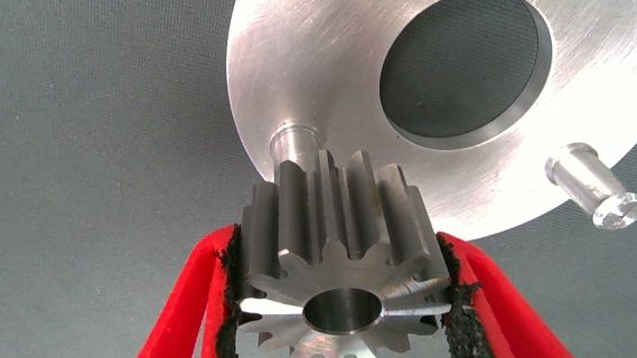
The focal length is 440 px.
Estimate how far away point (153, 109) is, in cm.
12.9
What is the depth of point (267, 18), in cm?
11.1
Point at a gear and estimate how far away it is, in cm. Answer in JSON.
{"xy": [345, 269], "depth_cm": 7.6}
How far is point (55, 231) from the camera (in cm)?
15.2
